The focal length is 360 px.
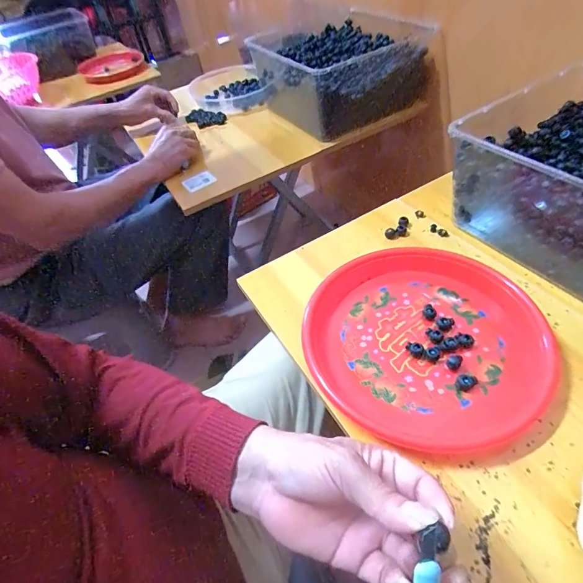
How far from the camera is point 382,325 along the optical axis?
0.434 m

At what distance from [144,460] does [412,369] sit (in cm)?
27.5

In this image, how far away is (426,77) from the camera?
0.780 m

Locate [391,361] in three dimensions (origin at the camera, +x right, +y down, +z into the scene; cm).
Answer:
(11.1, 7.7, 40.1)

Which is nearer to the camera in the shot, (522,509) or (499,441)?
(522,509)

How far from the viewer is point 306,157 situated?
0.728 m

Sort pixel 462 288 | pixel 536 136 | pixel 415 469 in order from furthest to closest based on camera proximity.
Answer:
pixel 536 136 > pixel 462 288 > pixel 415 469

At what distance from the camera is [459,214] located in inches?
20.83

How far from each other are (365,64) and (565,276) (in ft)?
1.760

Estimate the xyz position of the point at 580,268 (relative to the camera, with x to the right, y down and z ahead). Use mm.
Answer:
(327, -26, 409)

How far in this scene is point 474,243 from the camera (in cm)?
51.8

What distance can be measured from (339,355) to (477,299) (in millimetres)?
183

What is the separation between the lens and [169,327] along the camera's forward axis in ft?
3.512

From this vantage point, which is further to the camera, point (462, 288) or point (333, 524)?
point (462, 288)

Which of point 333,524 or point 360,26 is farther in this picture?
point 360,26

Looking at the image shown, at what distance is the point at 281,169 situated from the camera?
2.351 feet

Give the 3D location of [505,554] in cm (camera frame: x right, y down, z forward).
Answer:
(16.9, 20.7, 28.5)

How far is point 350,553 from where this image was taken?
0.240 meters

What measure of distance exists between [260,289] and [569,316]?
38.3cm

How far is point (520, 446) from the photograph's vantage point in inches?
13.14

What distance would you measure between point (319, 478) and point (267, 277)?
0.331 meters

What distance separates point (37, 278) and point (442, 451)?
31.23 inches

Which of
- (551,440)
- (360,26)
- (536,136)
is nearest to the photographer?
(551,440)
